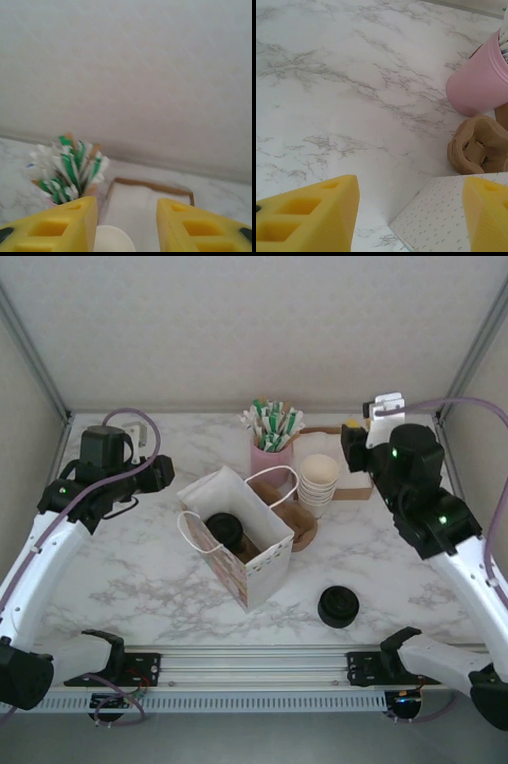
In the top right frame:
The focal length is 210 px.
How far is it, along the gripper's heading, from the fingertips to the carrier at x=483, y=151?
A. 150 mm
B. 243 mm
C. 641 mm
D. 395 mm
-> B
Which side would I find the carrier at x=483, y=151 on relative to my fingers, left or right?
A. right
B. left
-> A
